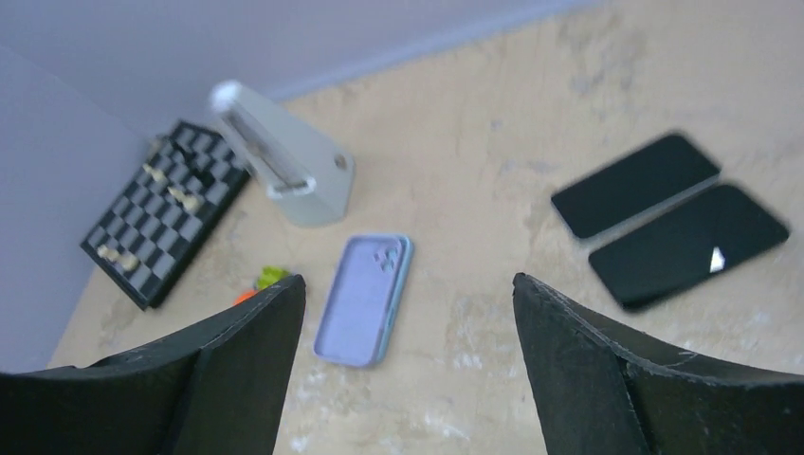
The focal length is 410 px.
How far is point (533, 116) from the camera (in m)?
0.506
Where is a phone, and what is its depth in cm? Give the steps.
Location: (666, 171)
Endpoints: (565, 221), (702, 153)
Size in pixels = √((702 - 565)² + (221 - 153)²) = 153 px
Actual size ≈ 14.2 cm
Distance = focal length × actual size / size in pixels = 410 × 14.2 / 153 = 38.1 cm
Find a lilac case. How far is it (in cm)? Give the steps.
Location: (364, 298)
Endpoints: (345, 364), (381, 234)
Size in pixels = √((381 - 345)² + (364 - 234)²) = 135 px
Actual size ≈ 15.8 cm
Distance = focal length × actual size / size in pixels = 410 × 15.8 / 135 = 48.0 cm
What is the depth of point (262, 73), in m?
0.758
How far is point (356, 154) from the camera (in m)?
0.610
